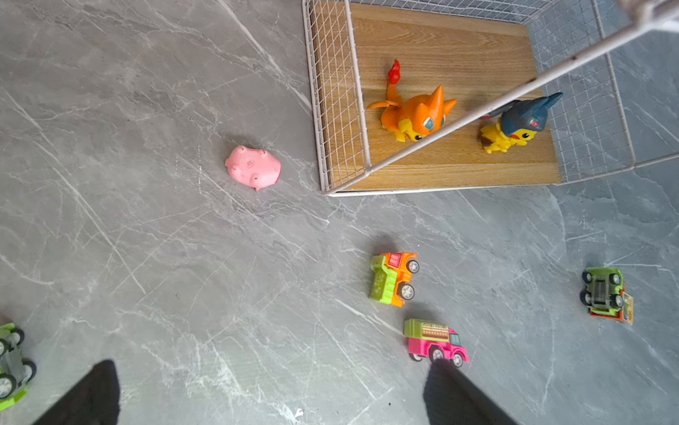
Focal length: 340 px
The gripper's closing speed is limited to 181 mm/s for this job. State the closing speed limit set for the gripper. The closing speed limit is 181 mm/s.
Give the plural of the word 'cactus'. Cacti or cactuses
Which is further off, the pink car at (x=434, y=342) or the floor at (x=65, y=98)? Answer in a sentence. Of the pink car at (x=434, y=342) and the floor at (x=65, y=98), the one with the larger depth is the pink car.
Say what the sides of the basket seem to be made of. They seem to be made of white-coated metal wire.
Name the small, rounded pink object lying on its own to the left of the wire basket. It looks like a toy pig.
Check the photo: how much farther is point (x=615, y=118) than point (x=87, y=284)? Answer in a sentence. Along the optical axis, point (x=615, y=118) is offset behind point (x=87, y=284) by 30.1 cm.
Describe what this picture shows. Small toy vehicles and a pink pig toy lie on a grey marbled floor near a white wire basket with two cartoon figures in it.
